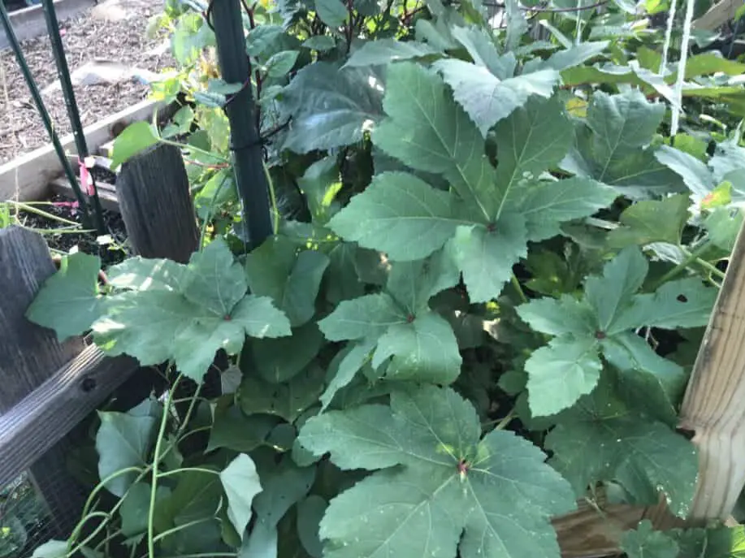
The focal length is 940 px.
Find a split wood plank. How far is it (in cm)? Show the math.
Pixel: (158, 204)
Edges: (146, 149), (170, 258)
Size in the image = √((170 - 146)² + (258 - 149)²) = 112 px
Real size ≈ 14.2 cm
Depth = focal length × real size / size in the image = 940 × 14.2 / 112 = 119.2 cm
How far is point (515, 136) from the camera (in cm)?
100.3
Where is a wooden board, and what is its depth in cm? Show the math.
Pixel: (595, 529)
Edges: (558, 542), (643, 510)
Size in the image = √((643 - 558)² + (542 - 510)²) = 91 px
Real size ≈ 10.7 cm
Depth = focal length × real size / size in the image = 940 × 10.7 / 91 = 110.5 cm
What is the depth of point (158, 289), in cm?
108.8
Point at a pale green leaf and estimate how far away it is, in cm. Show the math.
Pixel: (435, 134)
Edges: (387, 69), (494, 212)
Size in the image = √((494 - 387)² + (212 - 69)²) = 179 px
Real size ≈ 18.8 cm
Depth = focal length × real size / size in the image = 940 × 18.8 / 179 = 98.7 cm
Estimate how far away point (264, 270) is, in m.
1.116
